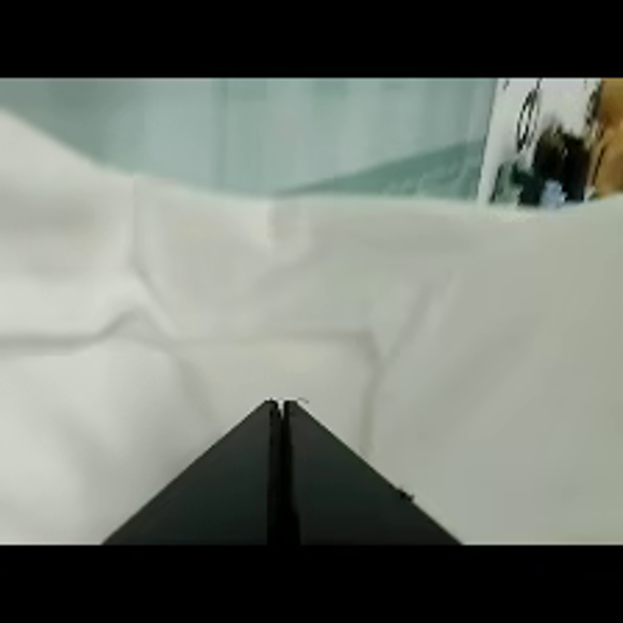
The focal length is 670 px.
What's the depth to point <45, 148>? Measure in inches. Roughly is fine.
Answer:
Its depth is about 8 in.
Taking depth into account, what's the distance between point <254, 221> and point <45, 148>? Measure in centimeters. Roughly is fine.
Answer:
It comes to 12 cm.
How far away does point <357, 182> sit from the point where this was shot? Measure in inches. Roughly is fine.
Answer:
Looks like 15 in.
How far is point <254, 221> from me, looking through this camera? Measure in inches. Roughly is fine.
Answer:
I'd say 12 in.
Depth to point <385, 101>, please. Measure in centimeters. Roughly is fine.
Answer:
Looks like 38 cm.
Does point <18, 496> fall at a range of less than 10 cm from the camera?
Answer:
no
